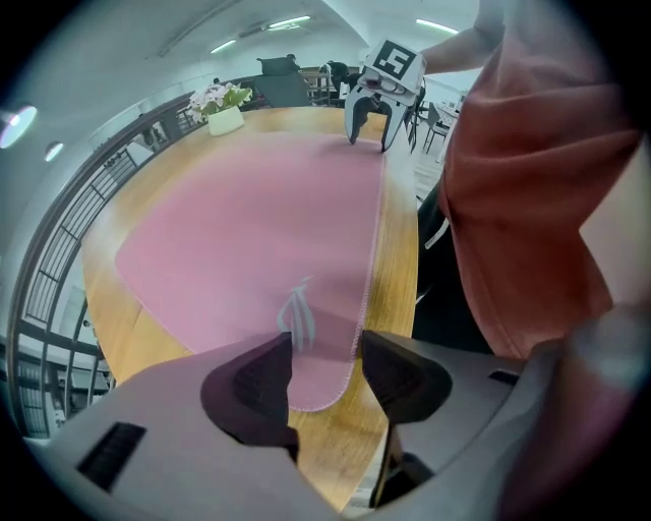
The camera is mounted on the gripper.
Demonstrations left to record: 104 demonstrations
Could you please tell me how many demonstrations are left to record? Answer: There are 104 demonstrations left to record.
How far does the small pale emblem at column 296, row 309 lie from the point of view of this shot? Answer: The small pale emblem at column 296, row 309 appears at a camera distance of 11.4 cm.
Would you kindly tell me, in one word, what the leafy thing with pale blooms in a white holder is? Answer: Plant
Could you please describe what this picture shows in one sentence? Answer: A fisheye view from a gripper shows a pink mat on a wooden table, with a potted plant at the far end, a second gripper held over the mat, and a person in a reddish top standing on the right.
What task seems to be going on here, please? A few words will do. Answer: Handling a mat with two grippers
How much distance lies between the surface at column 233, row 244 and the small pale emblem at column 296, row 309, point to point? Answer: The straight-line distance between the surface at column 233, row 244 and the small pale emblem at column 296, row 309 is 9.5 cm.
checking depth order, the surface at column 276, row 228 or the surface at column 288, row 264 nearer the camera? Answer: Of the two, the surface at column 276, row 228 and the surface at column 288, row 264, the one nearest the camera is the surface at column 288, row 264.
